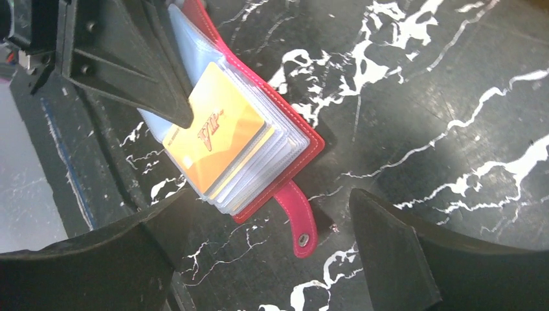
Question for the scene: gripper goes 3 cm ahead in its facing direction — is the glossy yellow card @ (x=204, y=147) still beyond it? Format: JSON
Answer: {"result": true}
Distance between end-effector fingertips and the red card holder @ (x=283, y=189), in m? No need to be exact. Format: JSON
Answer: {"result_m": 0.05}
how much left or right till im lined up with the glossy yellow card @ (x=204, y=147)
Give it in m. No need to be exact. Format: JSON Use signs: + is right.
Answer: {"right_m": -0.05}
